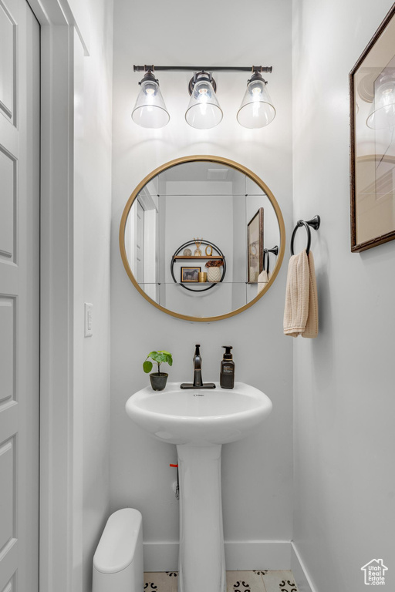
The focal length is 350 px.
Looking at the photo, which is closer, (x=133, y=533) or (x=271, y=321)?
(x=133, y=533)

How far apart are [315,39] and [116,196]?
40.3 inches

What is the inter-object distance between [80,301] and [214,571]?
3.71 ft

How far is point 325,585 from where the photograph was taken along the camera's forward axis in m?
1.20

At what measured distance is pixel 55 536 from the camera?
40.2 inches

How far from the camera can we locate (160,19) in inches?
64.7

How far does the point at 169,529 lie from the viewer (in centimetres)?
159

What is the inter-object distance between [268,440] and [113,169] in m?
1.45

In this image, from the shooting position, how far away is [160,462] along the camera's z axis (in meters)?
1.60

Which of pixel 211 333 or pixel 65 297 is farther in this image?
pixel 211 333

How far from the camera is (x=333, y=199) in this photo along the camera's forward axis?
118 cm

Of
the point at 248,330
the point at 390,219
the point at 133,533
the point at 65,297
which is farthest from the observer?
the point at 248,330

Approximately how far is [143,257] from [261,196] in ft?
2.03

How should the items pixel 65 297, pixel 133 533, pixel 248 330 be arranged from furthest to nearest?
pixel 248 330 → pixel 133 533 → pixel 65 297

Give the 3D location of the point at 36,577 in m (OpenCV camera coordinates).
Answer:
(-0.46, 0.81, 1.01)

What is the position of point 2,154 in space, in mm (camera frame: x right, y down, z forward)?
(-468, -340, 843)

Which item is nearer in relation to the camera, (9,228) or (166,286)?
(9,228)

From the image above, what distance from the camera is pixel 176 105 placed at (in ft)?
5.38

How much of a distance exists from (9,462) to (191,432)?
52cm

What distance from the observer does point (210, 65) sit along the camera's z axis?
5.41 ft

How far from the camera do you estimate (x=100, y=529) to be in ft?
4.61

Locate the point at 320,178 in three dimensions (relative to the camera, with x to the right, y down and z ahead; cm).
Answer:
(46, -44, 130)

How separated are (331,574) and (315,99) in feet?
5.54
